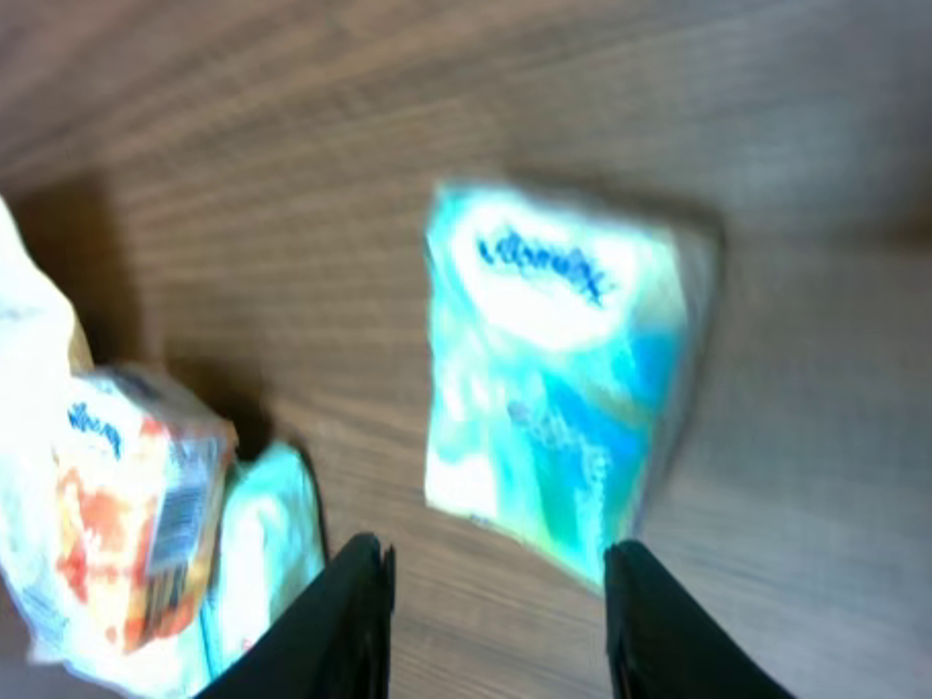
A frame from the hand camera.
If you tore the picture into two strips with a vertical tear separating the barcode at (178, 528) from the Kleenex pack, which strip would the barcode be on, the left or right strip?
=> left
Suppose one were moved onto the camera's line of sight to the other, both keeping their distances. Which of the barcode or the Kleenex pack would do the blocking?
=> the Kleenex pack
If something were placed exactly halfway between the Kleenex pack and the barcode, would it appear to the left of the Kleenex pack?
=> yes
